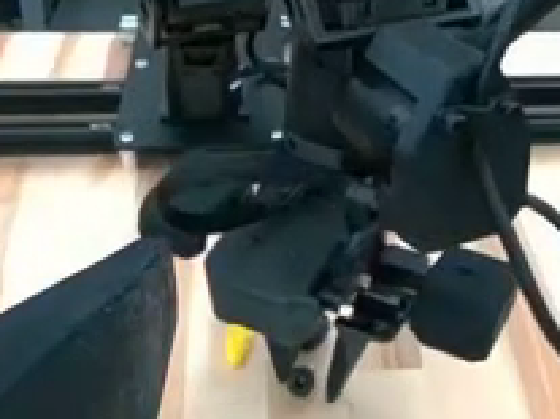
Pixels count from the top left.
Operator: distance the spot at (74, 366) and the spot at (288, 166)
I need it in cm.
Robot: 32.6 centimeters.
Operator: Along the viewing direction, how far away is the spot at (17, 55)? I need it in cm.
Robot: 76.1 centimeters.
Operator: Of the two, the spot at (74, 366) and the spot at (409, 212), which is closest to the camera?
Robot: The spot at (74, 366).
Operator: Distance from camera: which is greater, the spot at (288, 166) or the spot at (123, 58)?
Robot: The spot at (123, 58).
